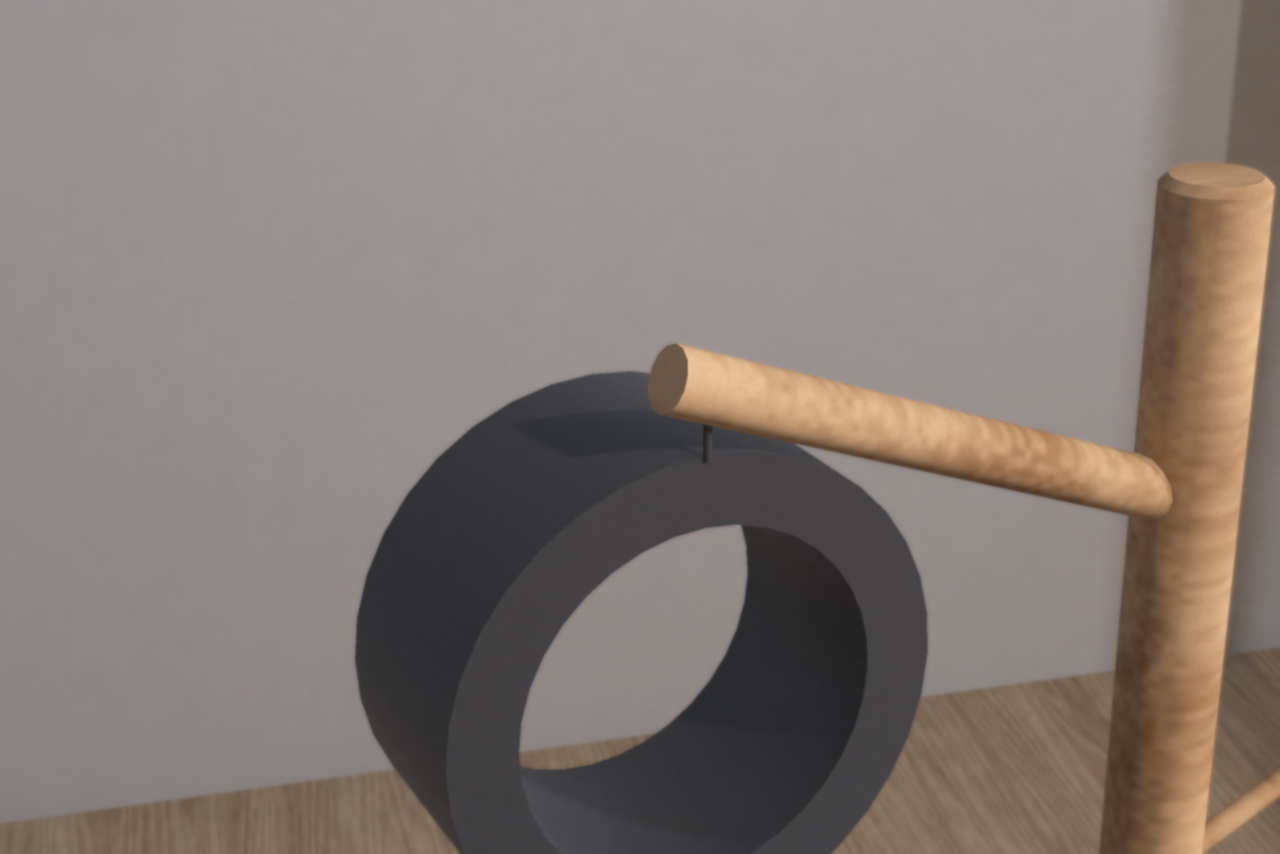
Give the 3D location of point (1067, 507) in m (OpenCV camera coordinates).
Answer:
(0.608, 0.115, 2.920)

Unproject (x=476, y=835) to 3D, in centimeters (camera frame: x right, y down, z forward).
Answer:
(-3.0, 7.5, 37.8)

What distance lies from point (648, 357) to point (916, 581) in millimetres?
2274

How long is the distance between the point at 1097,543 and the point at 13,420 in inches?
59.18

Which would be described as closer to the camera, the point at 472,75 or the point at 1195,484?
the point at 1195,484

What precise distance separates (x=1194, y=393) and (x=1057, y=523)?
256.4 centimetres

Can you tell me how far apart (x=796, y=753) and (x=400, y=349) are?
7.218 ft

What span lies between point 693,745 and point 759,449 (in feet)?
0.30

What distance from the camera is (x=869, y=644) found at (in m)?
0.41

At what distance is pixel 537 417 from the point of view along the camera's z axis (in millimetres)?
398

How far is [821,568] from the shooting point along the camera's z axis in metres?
0.41

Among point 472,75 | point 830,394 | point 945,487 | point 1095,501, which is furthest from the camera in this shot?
point 945,487

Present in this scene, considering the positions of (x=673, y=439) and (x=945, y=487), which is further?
(x=945, y=487)

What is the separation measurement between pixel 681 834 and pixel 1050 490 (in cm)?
10.3

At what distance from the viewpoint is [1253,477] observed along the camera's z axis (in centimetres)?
297.8

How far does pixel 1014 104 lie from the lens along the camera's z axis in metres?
2.67

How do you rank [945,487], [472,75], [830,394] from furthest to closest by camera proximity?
[945,487] → [472,75] → [830,394]

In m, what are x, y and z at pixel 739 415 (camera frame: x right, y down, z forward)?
(0.018, -0.002, 0.366)

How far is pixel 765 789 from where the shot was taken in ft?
1.39

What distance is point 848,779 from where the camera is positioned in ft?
1.37

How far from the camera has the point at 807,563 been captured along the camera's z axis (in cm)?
41.7

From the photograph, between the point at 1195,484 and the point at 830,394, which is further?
the point at 1195,484

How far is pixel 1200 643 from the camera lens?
0.43 meters
